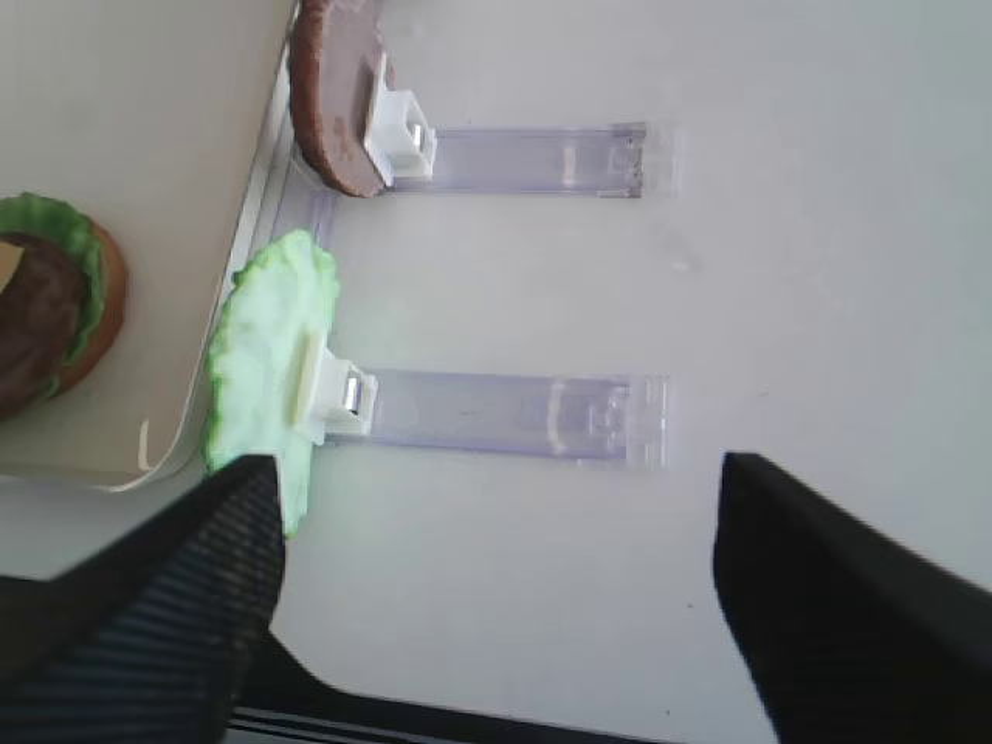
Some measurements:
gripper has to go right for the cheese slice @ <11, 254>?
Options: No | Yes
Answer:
No
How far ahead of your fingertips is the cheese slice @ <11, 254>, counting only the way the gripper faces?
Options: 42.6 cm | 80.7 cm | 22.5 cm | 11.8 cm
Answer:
22.5 cm
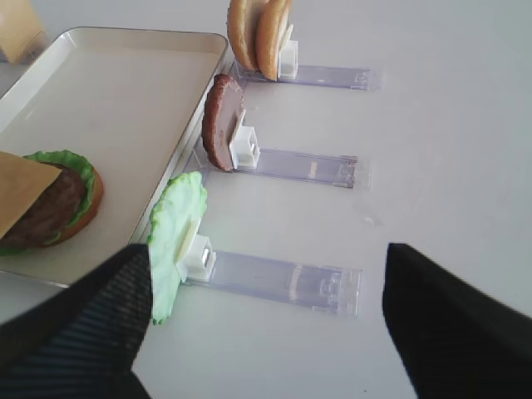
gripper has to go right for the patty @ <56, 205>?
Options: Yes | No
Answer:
No
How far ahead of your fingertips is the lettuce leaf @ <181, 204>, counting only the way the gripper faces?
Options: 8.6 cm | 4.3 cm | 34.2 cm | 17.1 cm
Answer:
17.1 cm
